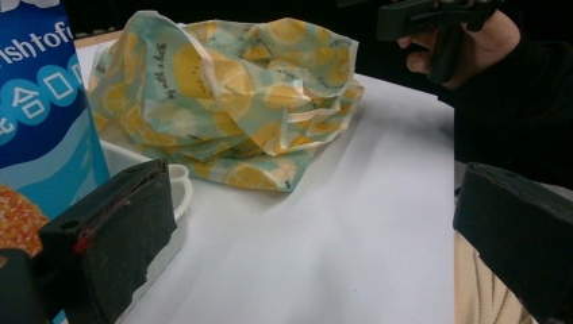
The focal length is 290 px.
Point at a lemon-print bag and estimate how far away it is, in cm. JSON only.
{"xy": [222, 96], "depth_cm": 18.0}
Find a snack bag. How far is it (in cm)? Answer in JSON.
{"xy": [53, 161], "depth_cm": 11.9}
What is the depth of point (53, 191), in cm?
12.1
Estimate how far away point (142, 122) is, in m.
0.191
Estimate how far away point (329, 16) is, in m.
0.528
